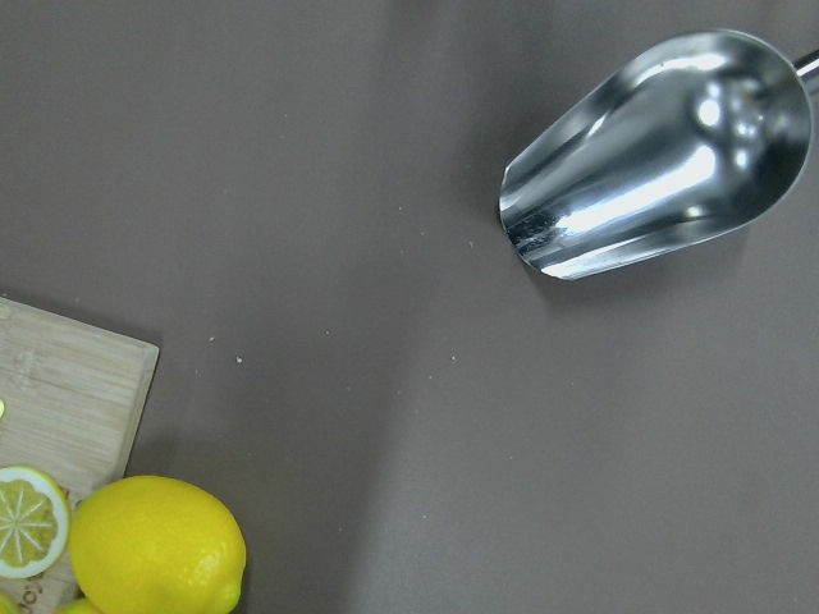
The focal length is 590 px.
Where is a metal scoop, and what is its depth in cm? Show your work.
Position in the image: (689, 143)
Edges: (634, 59), (695, 243)
Apparent size = √((695 - 634)² + (243 - 59)²) = 194 px
Physical size ≈ 9.6 cm
Distance from the camera = focal length × physical size / apparent size = 590 × 9.6 / 194 = 29.2 cm
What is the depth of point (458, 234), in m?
0.327
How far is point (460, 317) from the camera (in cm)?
32.6
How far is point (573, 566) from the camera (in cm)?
31.8
